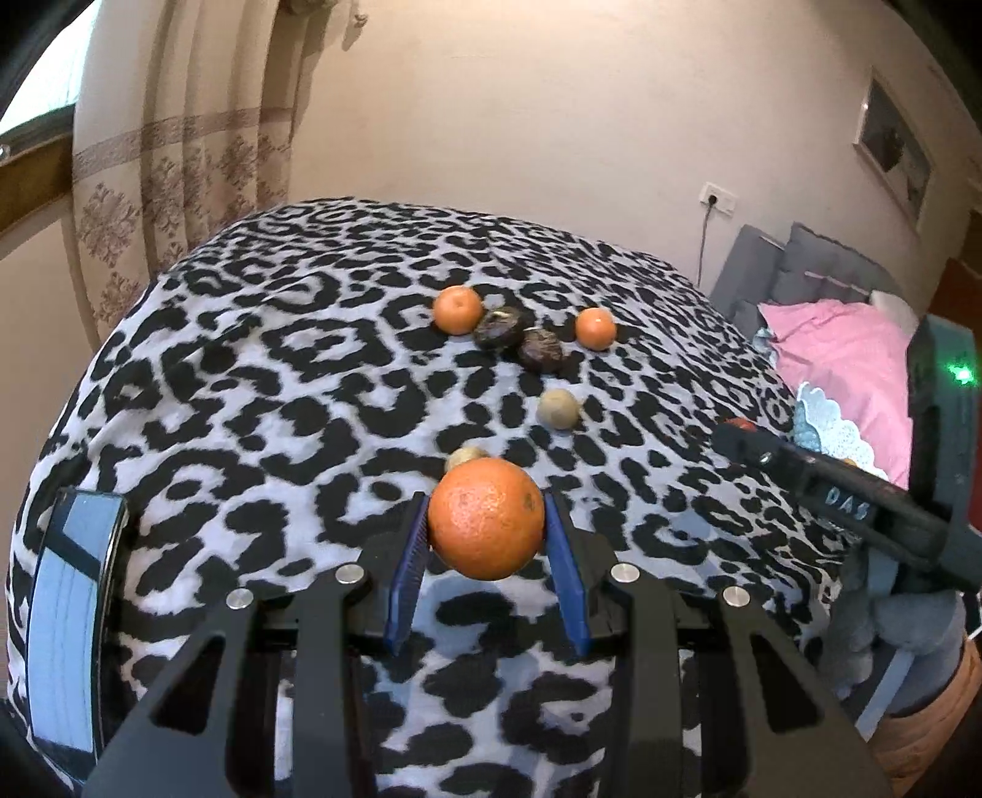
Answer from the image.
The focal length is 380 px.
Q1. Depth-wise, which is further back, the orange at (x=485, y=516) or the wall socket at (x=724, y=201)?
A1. the wall socket

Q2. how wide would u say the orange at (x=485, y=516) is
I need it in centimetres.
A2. approx. 3.4cm

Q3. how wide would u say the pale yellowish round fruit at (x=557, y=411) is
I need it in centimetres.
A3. approx. 2.9cm

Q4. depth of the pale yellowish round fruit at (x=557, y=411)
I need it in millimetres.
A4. approx. 245mm

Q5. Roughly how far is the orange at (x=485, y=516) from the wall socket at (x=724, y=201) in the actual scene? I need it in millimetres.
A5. approx. 1608mm

